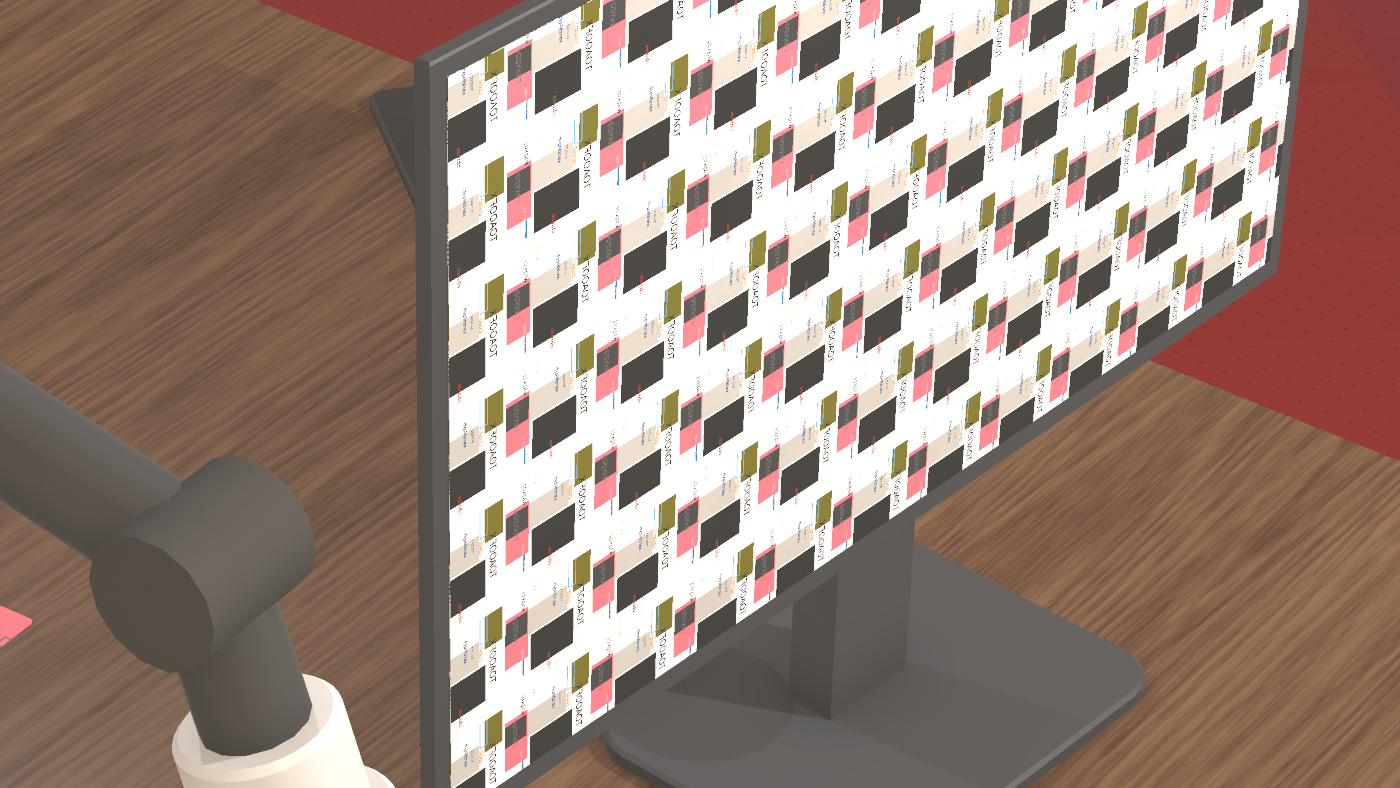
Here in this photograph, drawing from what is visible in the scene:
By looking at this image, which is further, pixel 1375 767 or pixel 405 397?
pixel 405 397

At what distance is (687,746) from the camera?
210.2cm

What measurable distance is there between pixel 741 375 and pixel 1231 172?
0.365 metres

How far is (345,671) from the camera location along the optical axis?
7.078 ft

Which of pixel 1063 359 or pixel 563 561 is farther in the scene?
pixel 1063 359

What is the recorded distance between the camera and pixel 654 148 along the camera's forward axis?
1813mm

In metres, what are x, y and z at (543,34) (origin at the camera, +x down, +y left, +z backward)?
(-0.134, 0.058, -1.727)

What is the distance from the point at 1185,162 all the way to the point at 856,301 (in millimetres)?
247

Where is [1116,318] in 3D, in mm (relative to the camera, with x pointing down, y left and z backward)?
(-35, -194, -2159)

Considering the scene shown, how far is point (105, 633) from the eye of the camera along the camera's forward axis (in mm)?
2176

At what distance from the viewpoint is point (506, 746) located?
74.79 inches

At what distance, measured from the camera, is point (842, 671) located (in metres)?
2.111

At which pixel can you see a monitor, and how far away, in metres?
[797,362], 1.957 metres

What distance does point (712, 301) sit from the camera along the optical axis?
6.193 ft

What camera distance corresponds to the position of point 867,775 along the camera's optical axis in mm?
2088

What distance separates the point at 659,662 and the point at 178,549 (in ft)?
1.315

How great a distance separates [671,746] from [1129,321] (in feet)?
0.975

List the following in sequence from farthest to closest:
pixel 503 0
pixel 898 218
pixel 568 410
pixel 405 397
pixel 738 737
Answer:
pixel 503 0 → pixel 405 397 → pixel 738 737 → pixel 898 218 → pixel 568 410
